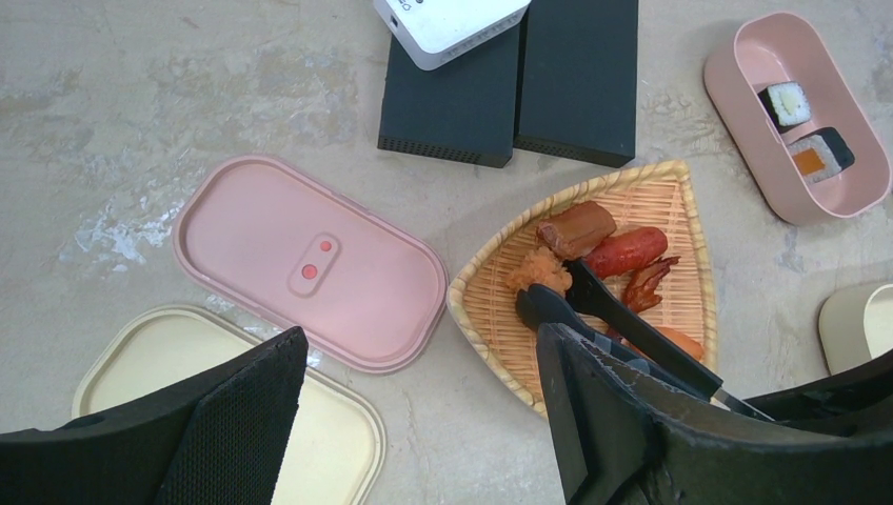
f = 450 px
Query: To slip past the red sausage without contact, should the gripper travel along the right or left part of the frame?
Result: left
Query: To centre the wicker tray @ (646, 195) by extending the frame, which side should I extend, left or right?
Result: right
